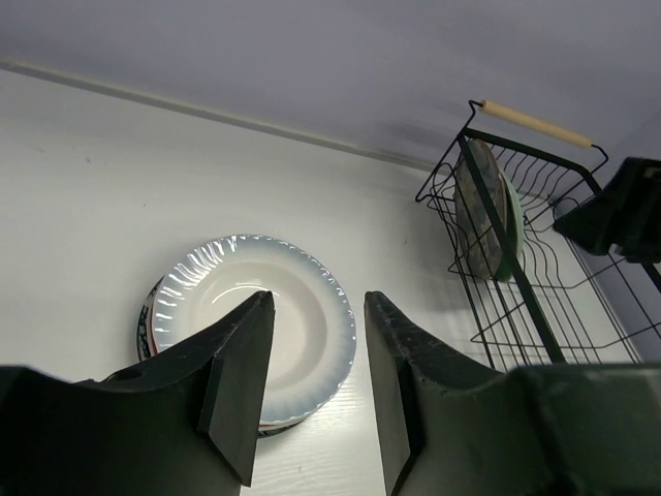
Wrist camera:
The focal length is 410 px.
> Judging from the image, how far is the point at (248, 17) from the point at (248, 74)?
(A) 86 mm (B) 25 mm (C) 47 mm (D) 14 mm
A
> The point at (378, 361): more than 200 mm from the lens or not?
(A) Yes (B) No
B
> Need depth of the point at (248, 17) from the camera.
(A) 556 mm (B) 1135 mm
A
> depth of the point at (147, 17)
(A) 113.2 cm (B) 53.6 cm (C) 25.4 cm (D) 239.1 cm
B
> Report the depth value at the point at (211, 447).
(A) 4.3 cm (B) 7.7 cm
B
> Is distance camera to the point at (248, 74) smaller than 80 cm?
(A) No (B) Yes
B
